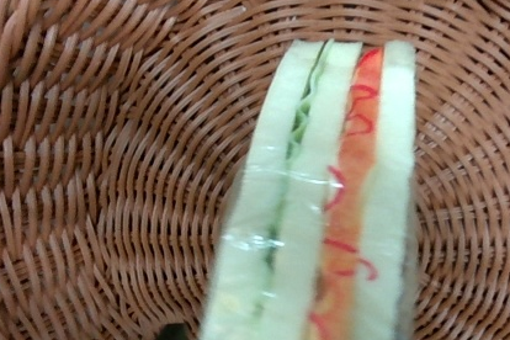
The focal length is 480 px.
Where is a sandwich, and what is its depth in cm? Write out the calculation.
Position in the image: (315, 260)
Opposite edges: (219, 244), (415, 293)
Apparent size = √((415 − 219)² + (293 − 244)²) = 202 px
True size ≈ 5.8 cm
Distance = focal length × true size / apparent size = 480 × 5.8 / 202 = 13.8 cm
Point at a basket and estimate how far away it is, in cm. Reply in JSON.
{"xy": [107, 134], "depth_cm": 20.8}
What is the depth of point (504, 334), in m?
0.21
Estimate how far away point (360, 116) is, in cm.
15.1
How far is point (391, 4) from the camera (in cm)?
18.6
